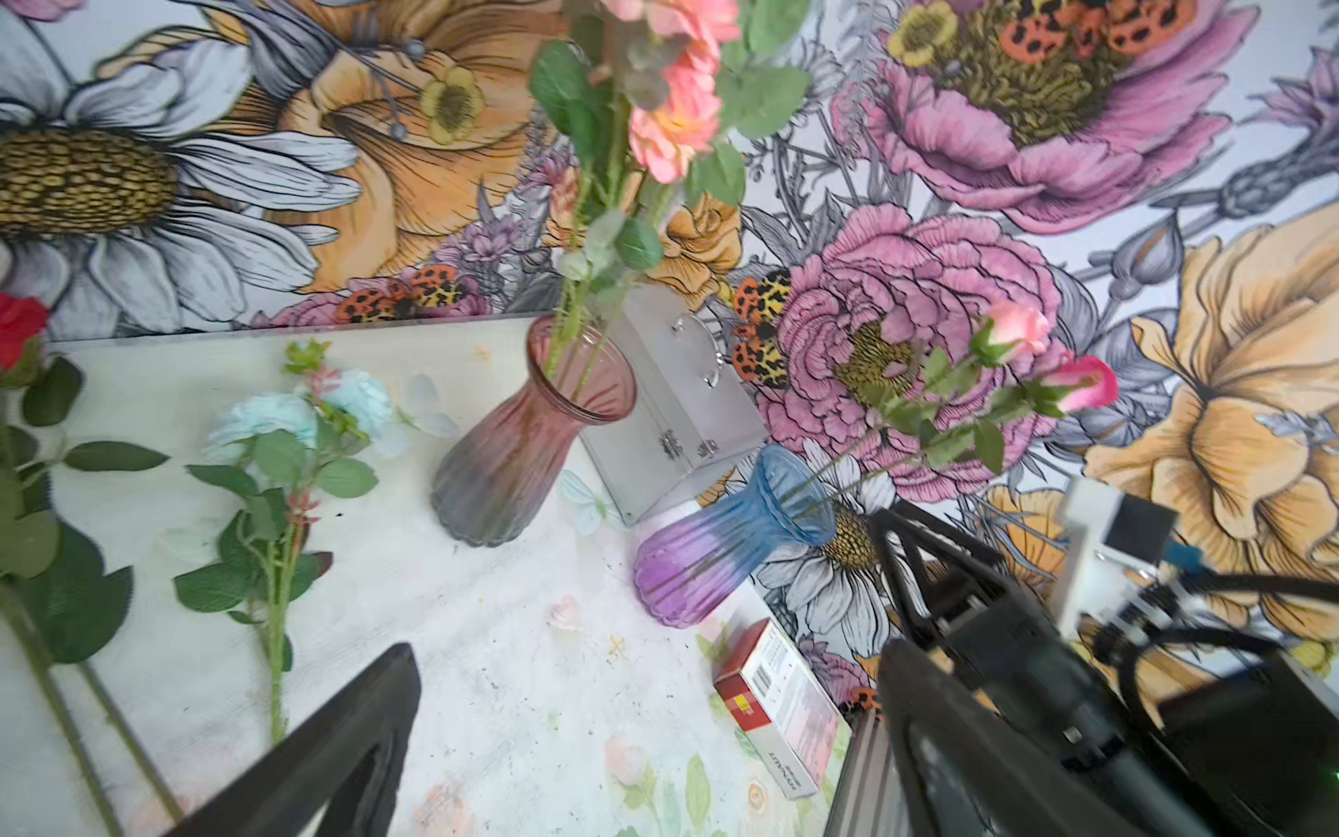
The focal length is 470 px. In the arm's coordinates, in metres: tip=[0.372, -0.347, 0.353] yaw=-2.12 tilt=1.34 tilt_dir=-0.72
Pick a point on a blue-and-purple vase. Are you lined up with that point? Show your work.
Blue-and-purple vase: at (724, 549)
Where the gripper would land if it went straight down: below the picture
Error right in the picture ≈ 0.252 m
Error up in the picture ≈ 0.220 m
Picture right, in the arm's axes = (cos(yaw), sin(yaw)) = (cos(-2.12), sin(-2.12)) = (-0.522, -0.853)
Picture up, in the arm's axes = (-sin(yaw), cos(yaw)) = (0.853, -0.522)
Move = error right × picture right + error up × picture up = 0.252 × (-0.522, -0.853) + 0.220 × (0.853, -0.522) = (0.056, -0.330) m
New position = tip + move = (0.372, -0.347) + (0.056, -0.330) = (0.428, -0.677) m
Distance to move = √(0.056² + (-0.330)²) = 0.335 m
Lined up (within 0.02 m)? 0.335 ≥ 0.02, so no
